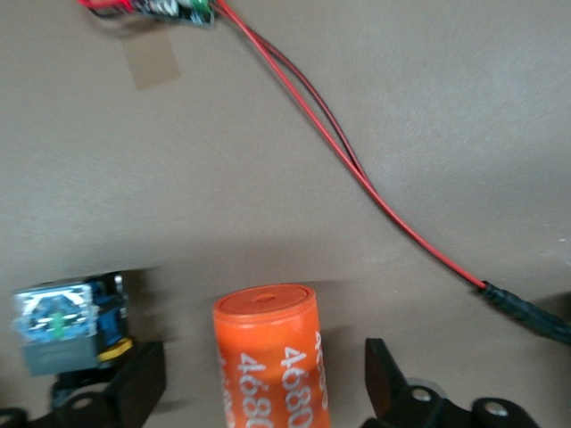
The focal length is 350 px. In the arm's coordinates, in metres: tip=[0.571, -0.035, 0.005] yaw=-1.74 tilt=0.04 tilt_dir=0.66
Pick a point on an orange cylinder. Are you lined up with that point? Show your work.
Orange cylinder: at (266, 325)
Going straight down, the gripper lands at: (266, 348)
Gap right in the picture ≈ 0.003 m
Gap up in the picture ≈ 0.024 m
Picture right, in the arm's axes = (cos(yaw), sin(yaw)) = (cos(-1.74), sin(-1.74)) = (-0.168, -0.986)
Picture up, in the arm's axes = (-sin(yaw), cos(yaw)) = (0.986, -0.168)
Move = gap right × picture right + gap up × picture up = 0.003 × (-0.168, -0.986) + 0.024 × (0.986, -0.168) = (0.023, -0.007) m
Goal = tip + move = (0.571, -0.035) + (0.023, -0.007) = (0.594, -0.042) m
Distance to move = √(0.023² + (-0.007)²) = 0.024 m
Lined up (within 0.02 m)? 0.024 ≥ 0.02, so no
